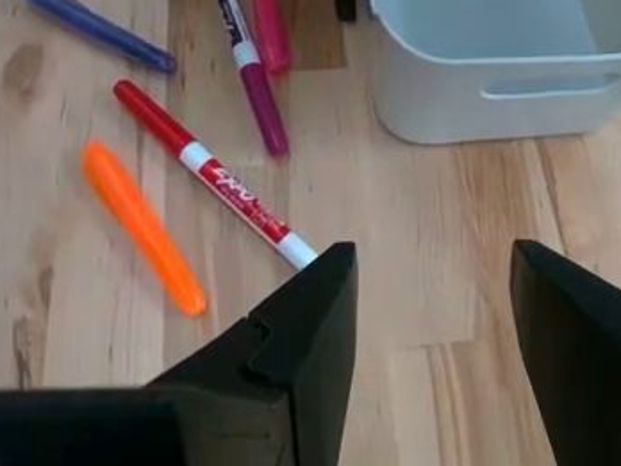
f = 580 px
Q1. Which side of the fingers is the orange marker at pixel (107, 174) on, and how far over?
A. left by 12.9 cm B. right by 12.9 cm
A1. A.

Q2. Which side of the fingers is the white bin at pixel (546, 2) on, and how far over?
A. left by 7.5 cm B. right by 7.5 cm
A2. B.

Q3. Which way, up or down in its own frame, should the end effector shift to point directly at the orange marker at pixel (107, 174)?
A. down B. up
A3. A.

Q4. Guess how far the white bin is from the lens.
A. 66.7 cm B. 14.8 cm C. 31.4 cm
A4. C.

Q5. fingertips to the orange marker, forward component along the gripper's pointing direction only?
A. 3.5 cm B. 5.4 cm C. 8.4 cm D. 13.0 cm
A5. D.

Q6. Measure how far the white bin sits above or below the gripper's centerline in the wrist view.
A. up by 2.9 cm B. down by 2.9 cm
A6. A.

